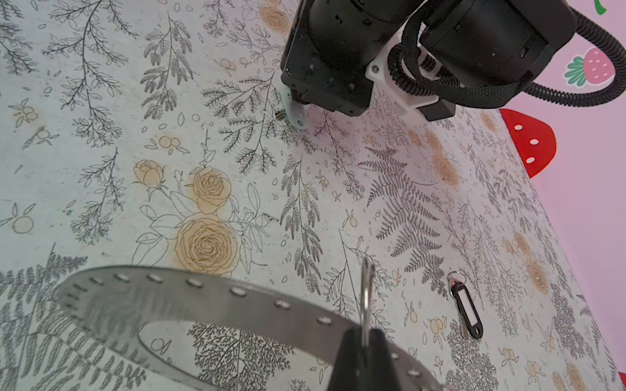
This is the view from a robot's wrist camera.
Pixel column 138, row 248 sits 237 mm from the camera.
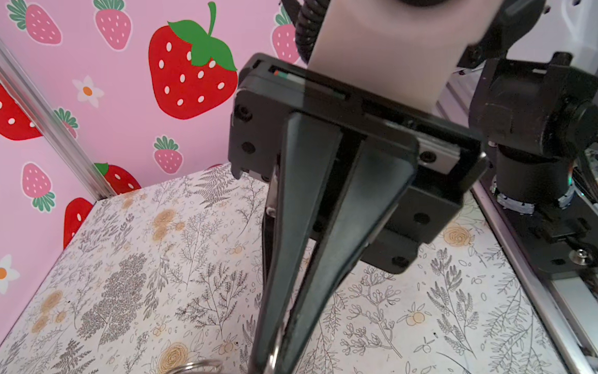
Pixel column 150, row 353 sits 404 mm from the camera.
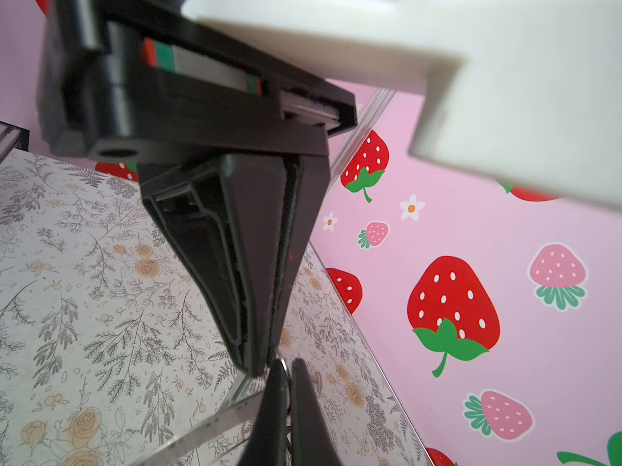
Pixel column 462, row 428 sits 506 mm from the camera.
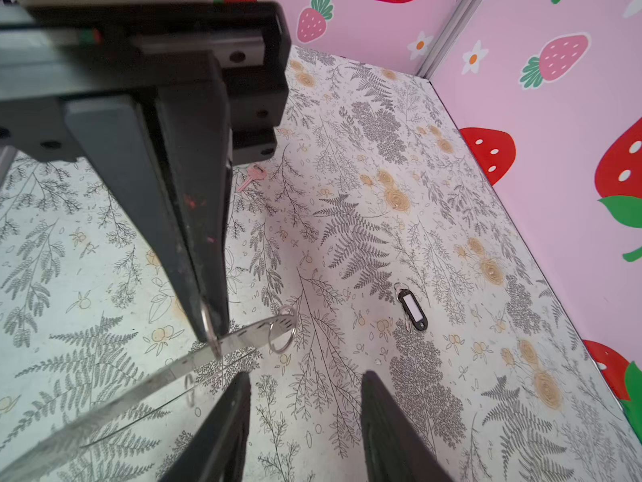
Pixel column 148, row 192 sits 79 mm from the camera.
